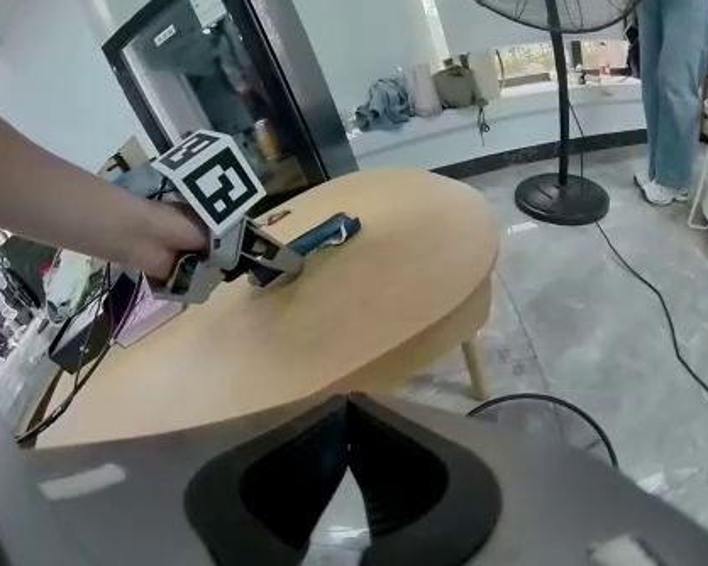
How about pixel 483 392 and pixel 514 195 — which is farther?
pixel 514 195

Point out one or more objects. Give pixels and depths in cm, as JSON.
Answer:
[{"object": "packet", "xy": [314, 233], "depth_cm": 35.6}, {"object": "table", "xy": [365, 309], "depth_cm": 26.4}]

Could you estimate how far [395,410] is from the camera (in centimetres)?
9.0

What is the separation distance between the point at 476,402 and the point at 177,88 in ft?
3.389

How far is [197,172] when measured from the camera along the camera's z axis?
0.599ft

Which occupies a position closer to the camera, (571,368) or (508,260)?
(571,368)

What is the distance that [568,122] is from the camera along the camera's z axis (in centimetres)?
69.4

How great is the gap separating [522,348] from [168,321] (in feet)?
2.600

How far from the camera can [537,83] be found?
1024 millimetres

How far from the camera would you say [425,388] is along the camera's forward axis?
61.9 centimetres

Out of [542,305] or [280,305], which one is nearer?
[280,305]

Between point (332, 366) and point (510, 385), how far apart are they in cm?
53.3

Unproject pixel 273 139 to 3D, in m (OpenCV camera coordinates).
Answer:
(-0.202, -0.359, 0.573)

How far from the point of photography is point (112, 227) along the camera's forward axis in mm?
164

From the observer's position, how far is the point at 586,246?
2.313 ft

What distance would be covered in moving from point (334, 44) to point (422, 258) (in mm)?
1436

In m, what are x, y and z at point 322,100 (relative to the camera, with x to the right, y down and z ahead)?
(-0.095, -0.561, 0.681)

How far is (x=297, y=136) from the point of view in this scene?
557 millimetres
